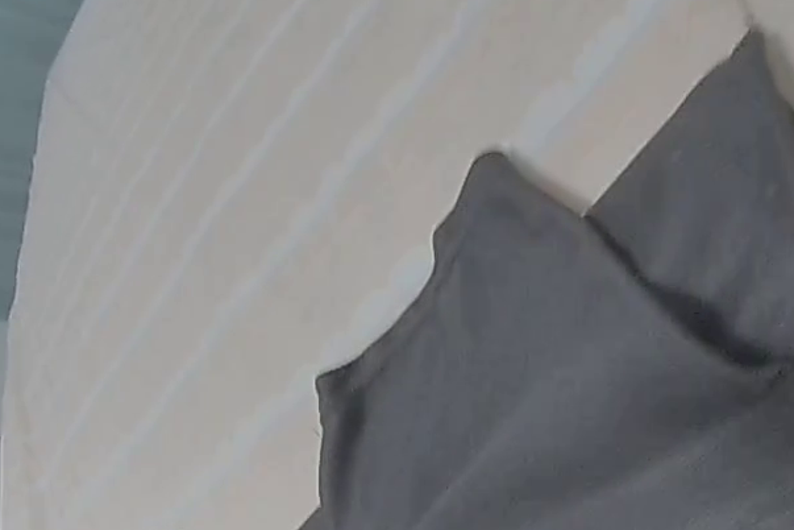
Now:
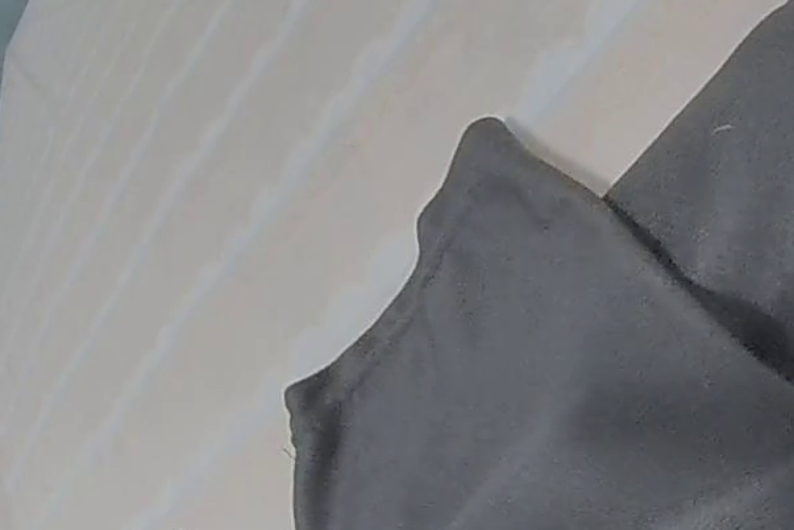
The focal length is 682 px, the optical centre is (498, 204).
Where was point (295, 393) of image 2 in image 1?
[325, 380]
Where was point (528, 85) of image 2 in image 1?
[528, 121]
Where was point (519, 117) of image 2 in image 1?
[520, 149]
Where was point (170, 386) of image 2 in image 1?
[206, 386]
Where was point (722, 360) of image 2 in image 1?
[673, 344]
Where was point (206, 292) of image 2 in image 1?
[242, 299]
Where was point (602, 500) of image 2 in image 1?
[577, 461]
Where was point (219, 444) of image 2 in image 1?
[251, 435]
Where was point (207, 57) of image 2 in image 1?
[247, 89]
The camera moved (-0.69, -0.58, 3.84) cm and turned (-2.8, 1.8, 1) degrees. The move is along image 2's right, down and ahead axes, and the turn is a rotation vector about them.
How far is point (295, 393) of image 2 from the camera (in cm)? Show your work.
Match in image 1: (325, 380)
Lens distortion: too large to triangulate
Estimated depth ≈ 24.2 cm
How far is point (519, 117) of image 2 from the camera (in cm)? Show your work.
Match in image 1: (520, 149)
Lens distortion: small
Without the rotation = (520, 149) rotated by (2.8, -1.8, -1) degrees = (497, 115)
Parallax in x = 497 - 519 = -22 px
Pixels from centre = 497 - 498 = -1 px
Depth = (focal length · move right - pixels from centre · move ahead) / parallax = (682 · (-0.69) - (-1) · 3.84) / (-22) = (-470.58 - (-3.84)) / (-22) = -466.74 / (-22) = 21.2 cm
